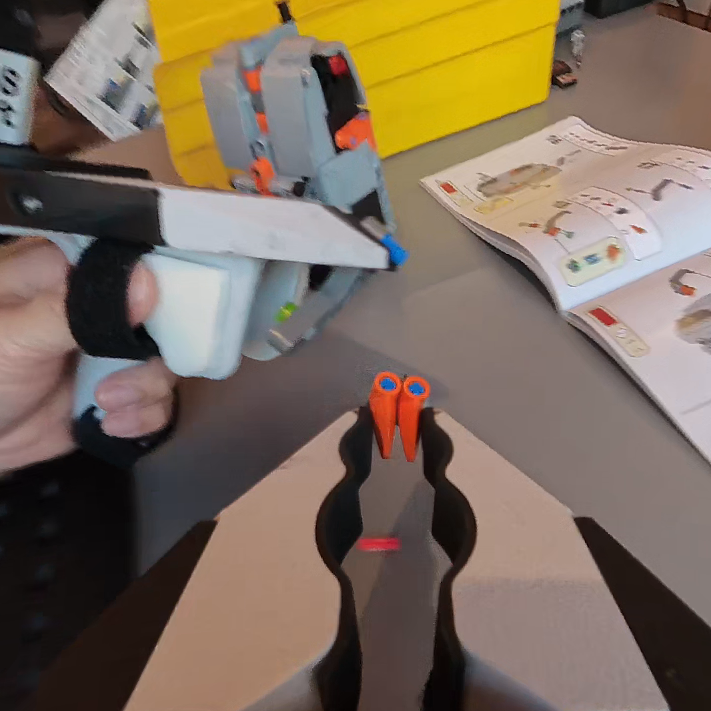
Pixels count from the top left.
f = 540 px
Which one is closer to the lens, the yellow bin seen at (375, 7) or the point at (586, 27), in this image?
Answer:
yellow bin seen at (375, 7)
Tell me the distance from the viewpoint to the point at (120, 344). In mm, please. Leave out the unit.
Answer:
180
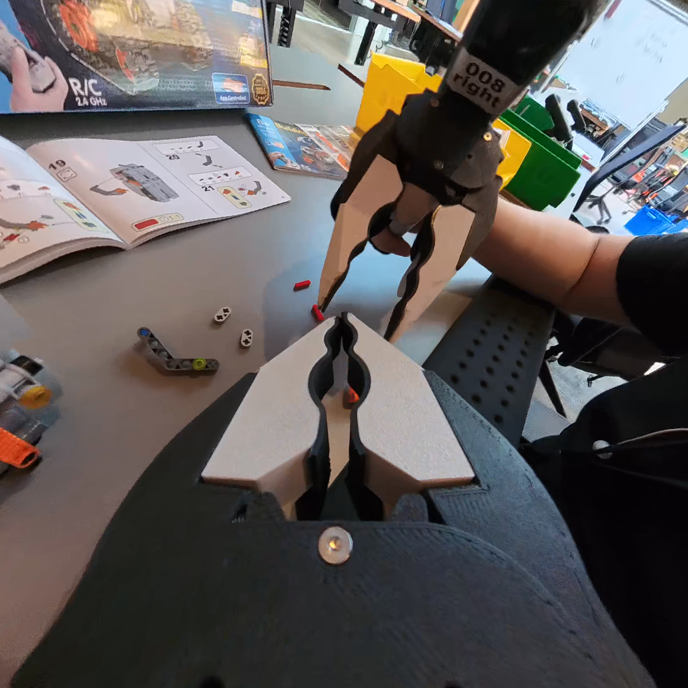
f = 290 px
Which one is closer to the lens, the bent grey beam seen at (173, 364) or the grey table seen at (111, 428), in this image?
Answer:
grey table
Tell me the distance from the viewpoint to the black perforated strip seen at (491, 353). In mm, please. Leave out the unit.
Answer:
284
